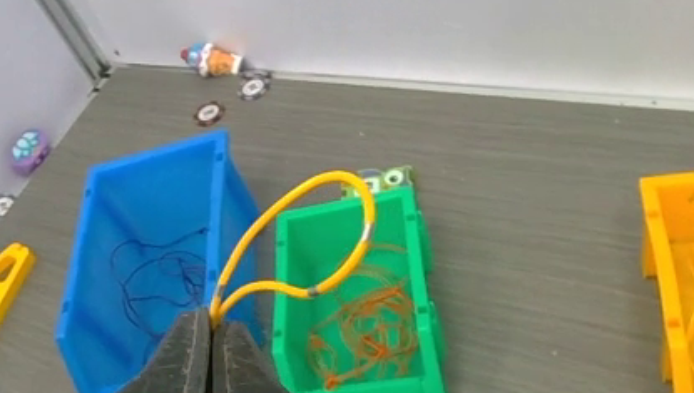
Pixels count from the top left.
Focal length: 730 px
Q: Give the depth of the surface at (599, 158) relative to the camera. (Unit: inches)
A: About 27.4 in.
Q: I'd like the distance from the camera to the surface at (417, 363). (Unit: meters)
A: About 0.599 m.
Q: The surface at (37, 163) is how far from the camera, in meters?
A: About 0.945 m.
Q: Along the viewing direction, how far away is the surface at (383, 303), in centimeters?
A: About 64.2 cm.
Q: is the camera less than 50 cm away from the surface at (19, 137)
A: No.
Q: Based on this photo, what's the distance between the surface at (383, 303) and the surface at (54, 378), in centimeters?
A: About 34.2 cm.
